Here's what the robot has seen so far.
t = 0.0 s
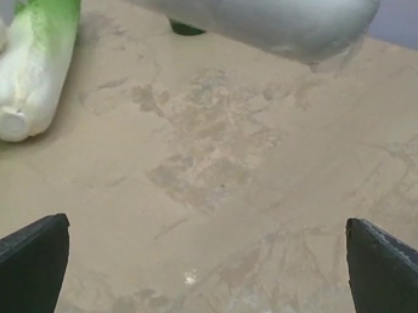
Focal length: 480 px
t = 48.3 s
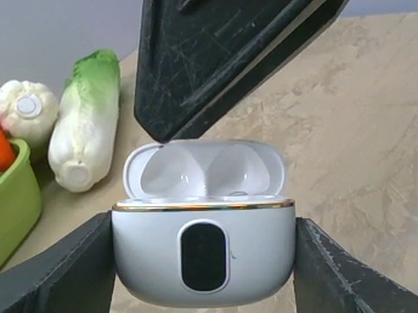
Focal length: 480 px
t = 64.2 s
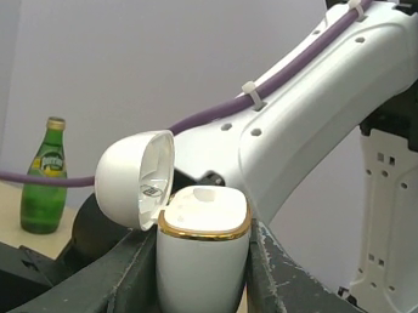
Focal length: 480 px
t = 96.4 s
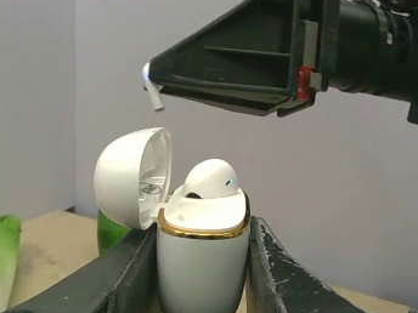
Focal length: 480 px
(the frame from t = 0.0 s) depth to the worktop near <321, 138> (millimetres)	482
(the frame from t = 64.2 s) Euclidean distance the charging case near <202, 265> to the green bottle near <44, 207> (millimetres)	692
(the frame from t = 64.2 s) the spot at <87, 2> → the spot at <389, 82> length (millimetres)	722
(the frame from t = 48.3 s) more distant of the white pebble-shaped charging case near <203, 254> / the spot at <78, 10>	spot at <78, 10>
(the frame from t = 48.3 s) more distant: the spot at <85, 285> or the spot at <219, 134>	spot at <219, 134>
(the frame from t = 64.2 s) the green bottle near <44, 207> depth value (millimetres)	759
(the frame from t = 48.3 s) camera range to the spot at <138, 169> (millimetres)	147
